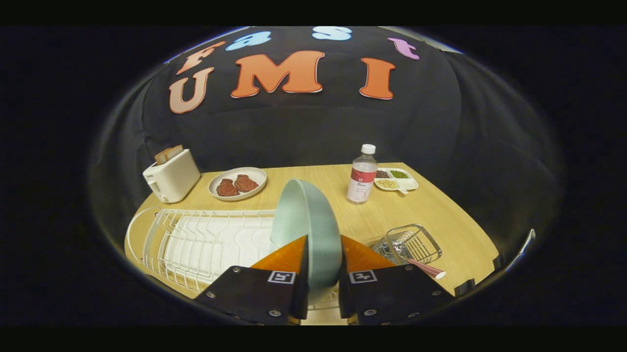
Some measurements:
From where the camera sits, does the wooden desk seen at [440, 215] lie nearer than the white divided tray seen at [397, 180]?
Yes
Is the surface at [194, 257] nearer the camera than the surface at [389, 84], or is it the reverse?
The surface at [194, 257]
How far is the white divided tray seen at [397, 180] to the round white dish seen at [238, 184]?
About 50.6 cm
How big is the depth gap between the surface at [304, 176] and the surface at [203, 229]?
About 23.5 cm
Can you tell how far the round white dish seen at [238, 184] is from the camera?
About 44.8 cm
